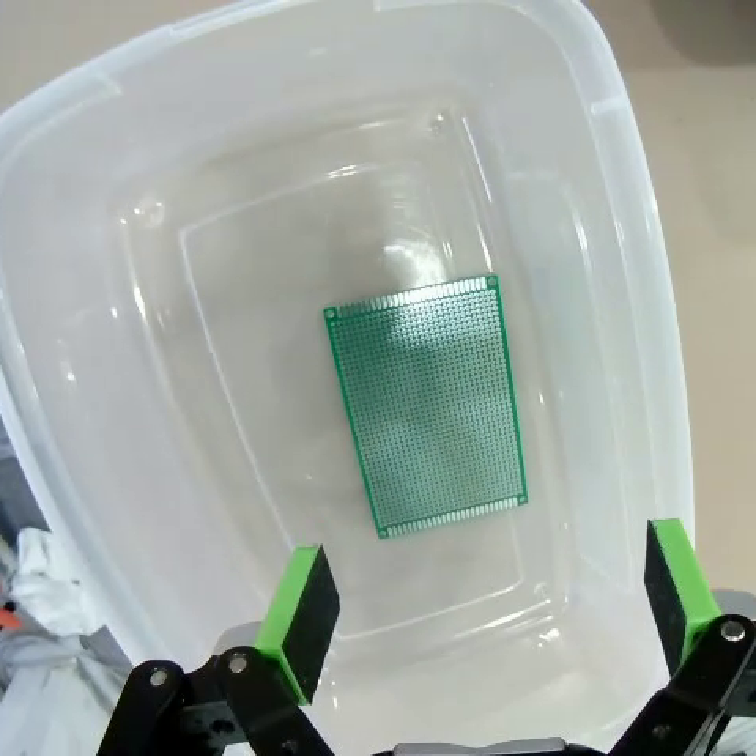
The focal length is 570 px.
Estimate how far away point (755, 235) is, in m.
0.281
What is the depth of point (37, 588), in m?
1.156
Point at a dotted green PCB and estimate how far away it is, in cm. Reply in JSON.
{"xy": [426, 408], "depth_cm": 27.4}
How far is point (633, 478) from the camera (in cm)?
22.0
